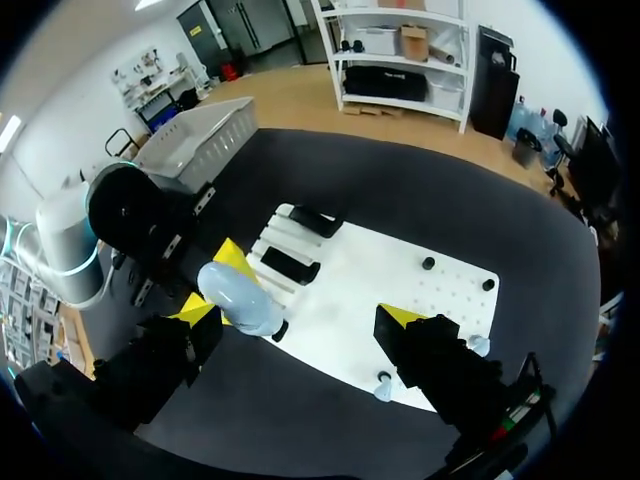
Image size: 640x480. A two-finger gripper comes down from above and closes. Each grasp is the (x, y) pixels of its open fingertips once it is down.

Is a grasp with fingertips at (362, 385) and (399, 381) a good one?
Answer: Yes

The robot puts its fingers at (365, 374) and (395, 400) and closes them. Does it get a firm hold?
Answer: Yes

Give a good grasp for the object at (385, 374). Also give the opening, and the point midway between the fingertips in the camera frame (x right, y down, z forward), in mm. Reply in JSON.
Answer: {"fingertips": [[362, 381], [401, 386]], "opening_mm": 37, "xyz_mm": [68, 136, 146]}

